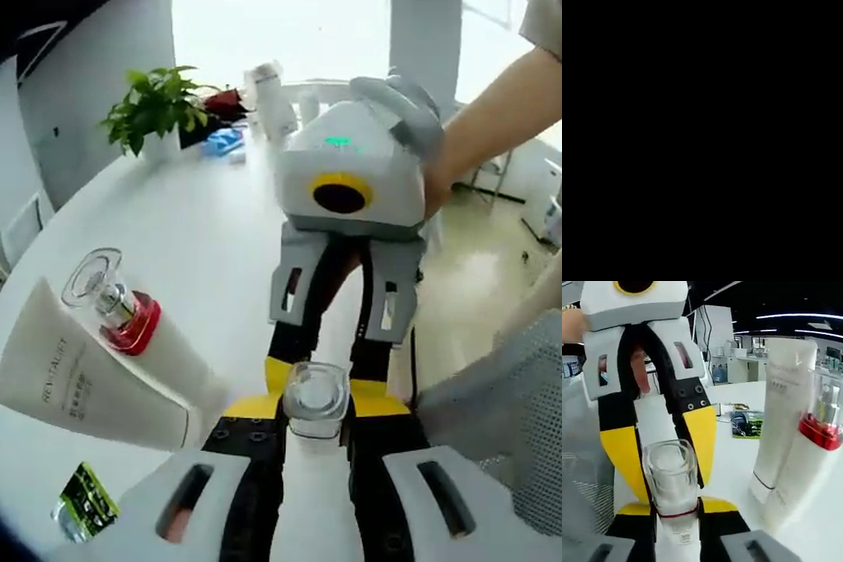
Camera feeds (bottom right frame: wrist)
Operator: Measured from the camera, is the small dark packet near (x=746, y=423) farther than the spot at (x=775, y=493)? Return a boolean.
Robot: true
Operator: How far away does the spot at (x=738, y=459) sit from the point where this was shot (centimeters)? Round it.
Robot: I'd say 26 cm.
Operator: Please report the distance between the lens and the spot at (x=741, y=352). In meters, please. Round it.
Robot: I'd say 3.52 m.
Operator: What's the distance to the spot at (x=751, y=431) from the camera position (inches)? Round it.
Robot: Depth: 13 in.
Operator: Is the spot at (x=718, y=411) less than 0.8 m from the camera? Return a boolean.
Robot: true
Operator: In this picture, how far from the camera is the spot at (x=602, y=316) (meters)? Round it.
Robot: 0.07 m, roughly.
